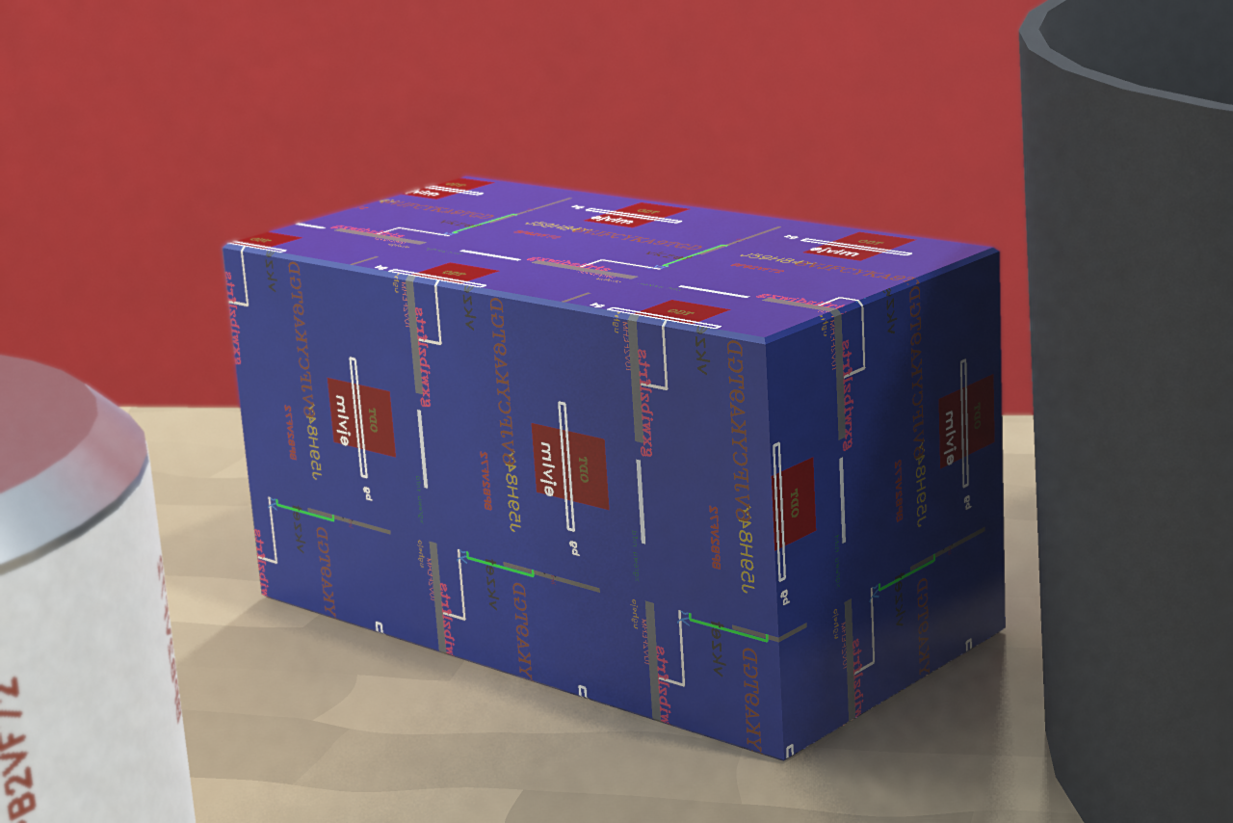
depth from camera for the box at (x=630, y=446)
(in inches) No need to be exact. Number only. -> 16
depth from camera for the point at (x=19, y=469)
(in inches) No need to be exact. Number only. -> 8
depth from camera for the point at (x=517, y=552)
(in inches) No need to be exact. Number only. -> 17
depth from camera for the point at (x=471, y=431)
(in inches) No need to be exact. Number only. -> 17
depth from camera for the point at (x=862, y=682)
(in inches) No need to be exact. Number only. -> 16
depth from camera for the point at (x=877, y=408)
(in inches) No need to be exact. Number only. -> 16
Is the point at (x=184, y=34) further back in the scene than the point at (x=81, y=619)? (yes/no) -> Yes
Can you measure the point at (x=862, y=682) to the point at (x=184, y=34) (inches)? No need to be exact. Number only. -> 99
